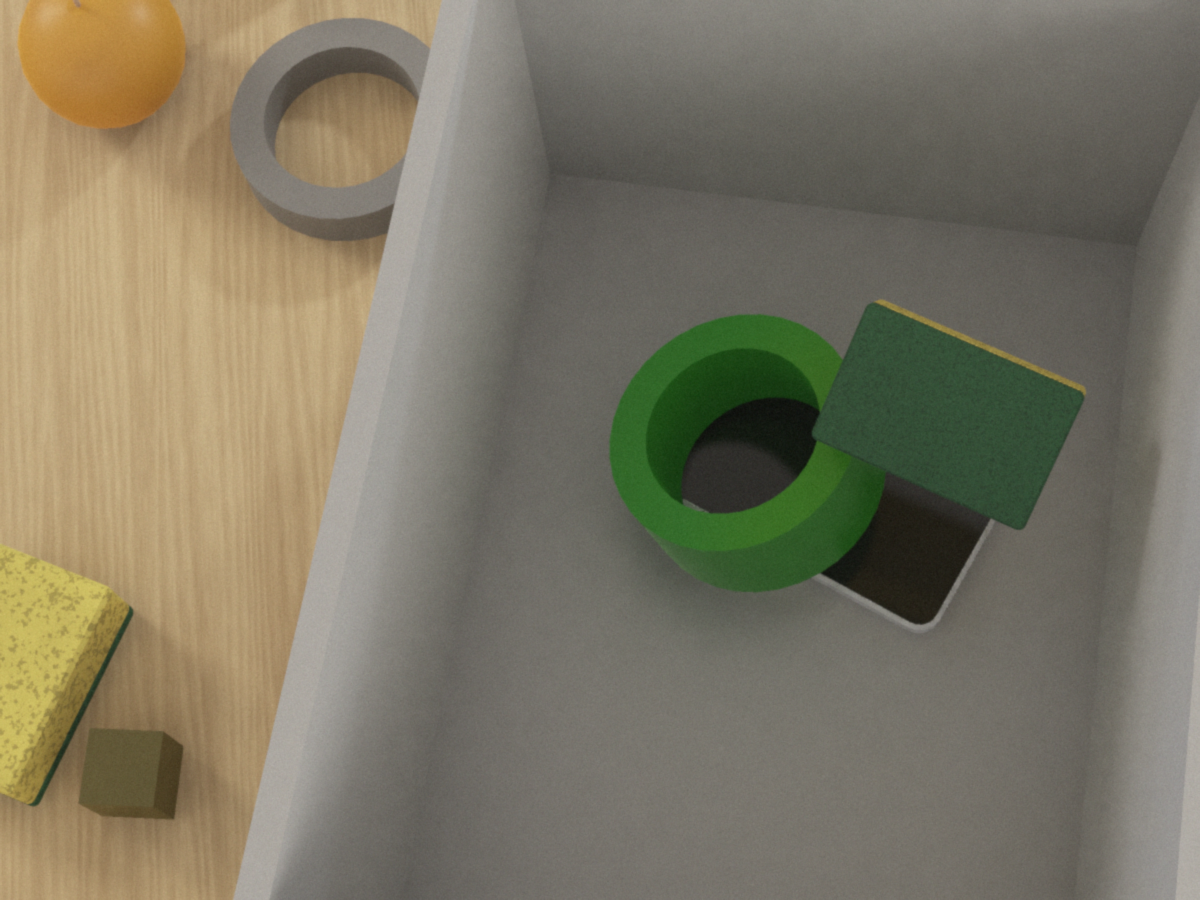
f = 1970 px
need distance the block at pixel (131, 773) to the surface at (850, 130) 41.3 centimetres
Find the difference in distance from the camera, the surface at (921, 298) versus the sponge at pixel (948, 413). 15.2 centimetres
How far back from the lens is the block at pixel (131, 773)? 83.2 centimetres
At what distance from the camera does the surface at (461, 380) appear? 80.7 centimetres
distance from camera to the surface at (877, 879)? 82.3 centimetres
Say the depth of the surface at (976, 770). 83.6 centimetres
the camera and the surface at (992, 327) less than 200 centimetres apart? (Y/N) Y
